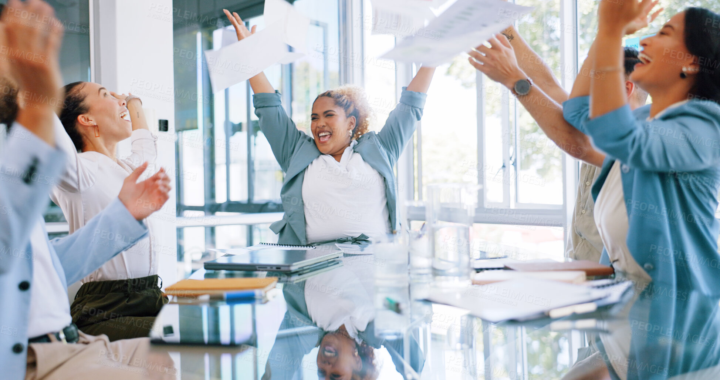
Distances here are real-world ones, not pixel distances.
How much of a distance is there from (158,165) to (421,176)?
230 centimetres

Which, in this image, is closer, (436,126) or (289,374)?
(289,374)

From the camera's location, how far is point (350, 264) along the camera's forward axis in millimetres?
1306

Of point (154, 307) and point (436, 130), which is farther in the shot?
point (436, 130)

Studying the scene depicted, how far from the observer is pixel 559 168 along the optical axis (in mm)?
3084

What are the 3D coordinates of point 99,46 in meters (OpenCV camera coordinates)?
(-1.54, -0.85, 2.79)

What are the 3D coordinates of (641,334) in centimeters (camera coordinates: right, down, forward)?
(36, 19, 61)

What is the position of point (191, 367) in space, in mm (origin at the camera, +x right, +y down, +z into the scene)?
(-193, 203, 539)

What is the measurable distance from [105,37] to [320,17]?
2.09m

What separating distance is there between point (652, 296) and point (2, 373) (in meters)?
1.06

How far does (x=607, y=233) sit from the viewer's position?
1103mm

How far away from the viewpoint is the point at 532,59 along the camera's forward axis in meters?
1.57

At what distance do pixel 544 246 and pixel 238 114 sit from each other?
2472mm

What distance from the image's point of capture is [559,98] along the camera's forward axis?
157 centimetres

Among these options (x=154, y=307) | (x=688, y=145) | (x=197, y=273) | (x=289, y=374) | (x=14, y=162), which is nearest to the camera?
(x=289, y=374)

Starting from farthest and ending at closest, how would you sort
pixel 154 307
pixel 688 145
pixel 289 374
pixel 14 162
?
pixel 154 307 > pixel 688 145 > pixel 14 162 > pixel 289 374

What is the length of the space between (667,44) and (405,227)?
67cm

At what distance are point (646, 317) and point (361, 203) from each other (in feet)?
5.31

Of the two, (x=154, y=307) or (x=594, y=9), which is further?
(x=594, y=9)

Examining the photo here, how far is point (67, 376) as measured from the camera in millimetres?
602

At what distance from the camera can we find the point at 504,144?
11.3 ft

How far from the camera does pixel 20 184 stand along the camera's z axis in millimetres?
732

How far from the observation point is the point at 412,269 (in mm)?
1091
